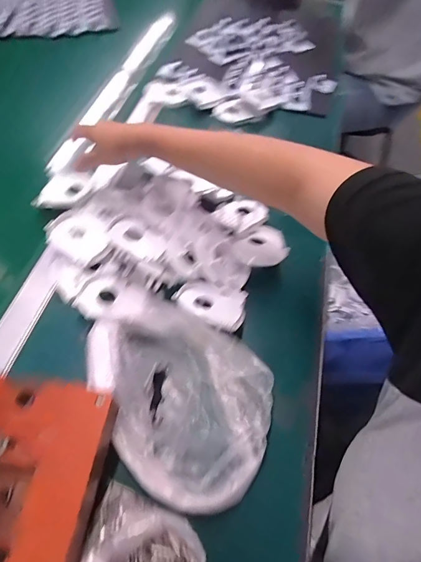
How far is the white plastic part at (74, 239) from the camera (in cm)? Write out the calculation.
Edges: (52, 221), (105, 256)
Physical span ≈ 8.6 cm
Span in pixels = √((105 - 52)² + (256 - 221)²) = 64 px
Focal length ≈ 350 px
Distance = focal length · physical span / span in pixels = 350 · 8.6 / 64 = 47.0 cm
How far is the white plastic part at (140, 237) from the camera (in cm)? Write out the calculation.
Edges: (113, 224), (161, 256)
Physical span ≈ 7.6 cm
Span in pixels = √((161 - 113)² + (256 - 224)²) = 58 px
Distance = focal length · physical span / span in pixels = 350 · 7.6 / 58 = 45.9 cm
